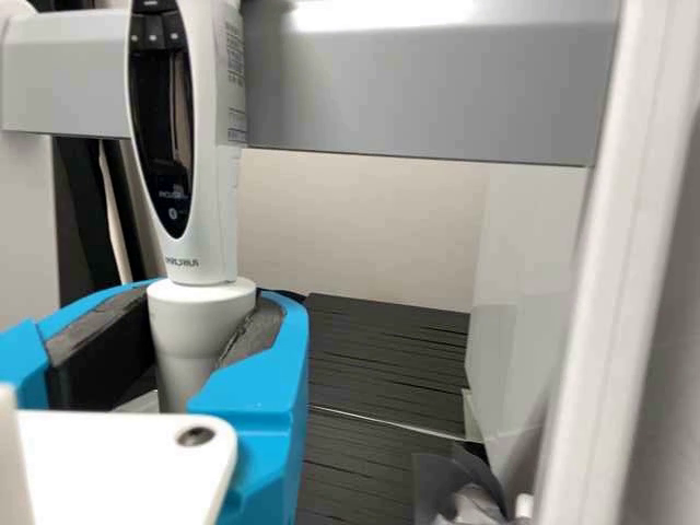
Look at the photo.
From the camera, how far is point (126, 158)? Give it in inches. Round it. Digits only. 42
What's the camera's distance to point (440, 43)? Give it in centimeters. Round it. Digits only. 15
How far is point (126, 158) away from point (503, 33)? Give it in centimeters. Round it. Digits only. 109
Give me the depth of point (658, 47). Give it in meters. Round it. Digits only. 0.12
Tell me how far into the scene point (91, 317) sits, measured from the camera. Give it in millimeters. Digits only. 107
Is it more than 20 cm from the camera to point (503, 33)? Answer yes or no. no
